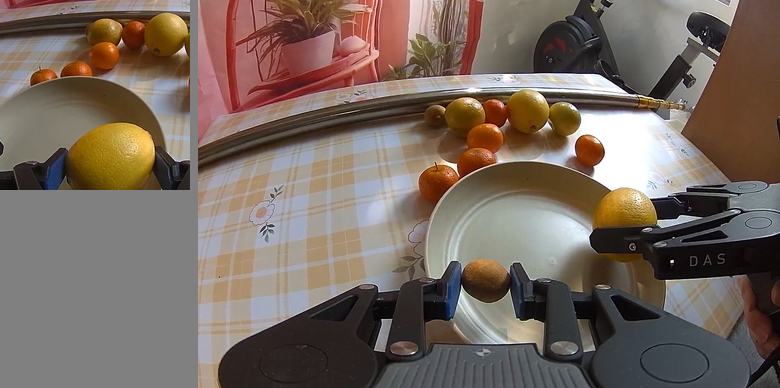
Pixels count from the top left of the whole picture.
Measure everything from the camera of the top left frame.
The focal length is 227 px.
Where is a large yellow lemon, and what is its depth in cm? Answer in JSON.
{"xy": [111, 163], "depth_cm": 11.2}
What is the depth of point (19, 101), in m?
0.244
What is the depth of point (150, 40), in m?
0.270
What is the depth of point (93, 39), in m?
0.300
